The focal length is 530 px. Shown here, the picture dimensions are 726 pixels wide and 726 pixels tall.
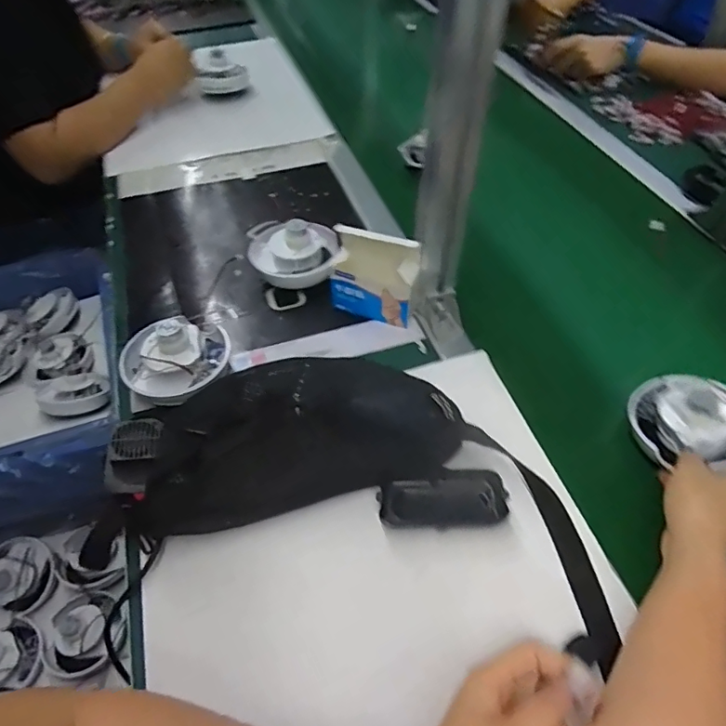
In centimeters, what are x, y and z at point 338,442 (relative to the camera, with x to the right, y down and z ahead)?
(-2.2, 7.1, 47.9)

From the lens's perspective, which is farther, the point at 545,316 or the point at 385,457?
the point at 545,316

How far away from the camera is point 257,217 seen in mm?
788

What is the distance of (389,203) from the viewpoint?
7.186 feet

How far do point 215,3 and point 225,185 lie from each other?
947 mm

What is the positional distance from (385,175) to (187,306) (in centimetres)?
162.7

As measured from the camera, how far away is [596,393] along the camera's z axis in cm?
76.4

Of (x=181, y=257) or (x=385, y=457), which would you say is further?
(x=181, y=257)

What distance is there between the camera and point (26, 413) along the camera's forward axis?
2.842ft

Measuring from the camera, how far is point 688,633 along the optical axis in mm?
324

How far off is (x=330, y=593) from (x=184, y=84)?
990mm

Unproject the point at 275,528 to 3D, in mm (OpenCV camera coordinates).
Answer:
(-76, 145, 464)

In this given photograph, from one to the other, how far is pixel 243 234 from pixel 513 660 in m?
0.64

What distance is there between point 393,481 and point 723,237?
23.54 inches

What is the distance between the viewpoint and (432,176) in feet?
1.71

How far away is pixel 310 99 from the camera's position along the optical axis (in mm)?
1592

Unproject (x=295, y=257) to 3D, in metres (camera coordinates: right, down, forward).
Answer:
(-0.084, -0.130, 0.656)

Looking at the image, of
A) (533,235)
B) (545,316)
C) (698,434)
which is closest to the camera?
(698,434)

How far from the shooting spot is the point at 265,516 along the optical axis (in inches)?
18.33

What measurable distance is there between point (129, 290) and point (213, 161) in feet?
1.18

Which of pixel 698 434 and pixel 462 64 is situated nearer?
pixel 462 64

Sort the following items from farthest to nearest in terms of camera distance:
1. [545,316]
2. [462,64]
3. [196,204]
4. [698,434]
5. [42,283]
1. [42,283]
2. [196,204]
3. [545,316]
4. [698,434]
5. [462,64]

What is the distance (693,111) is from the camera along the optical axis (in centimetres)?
95.1
